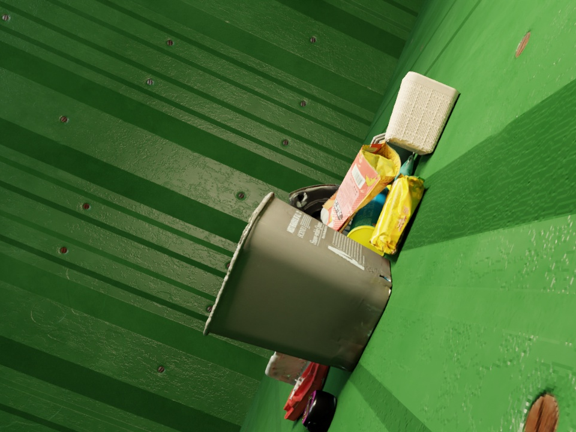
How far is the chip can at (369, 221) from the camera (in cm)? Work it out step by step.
Opposite edges: (385, 188), (382, 255)
Physical span parallel to the image plane ≈ 12.5 cm
Apparent span = √((385 - 382)² + (255 - 188)²) = 67 px
Focal length ≈ 550 px
Depth = focal length × physical span / apparent span = 550 × 12.5 / 67 = 102.6 cm
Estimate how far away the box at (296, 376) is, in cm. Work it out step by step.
Opposite edges: (302, 359), (285, 419)
Physical span parallel to the image plane ≈ 11.9 cm
Apparent span = √((302 - 285)² + (419 - 359)²) = 62 px
Depth = focal length × physical span / apparent span = 550 × 11.9 / 62 = 105.6 cm
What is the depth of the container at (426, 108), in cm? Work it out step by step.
Opposite edges: (433, 79), (404, 149)
Physical span parallel to the image plane ≈ 12.7 cm
Apparent span = √((433 - 404)² + (149 - 79)²) = 76 px
Depth = focal length × physical span / apparent span = 550 × 12.7 / 76 = 91.9 cm
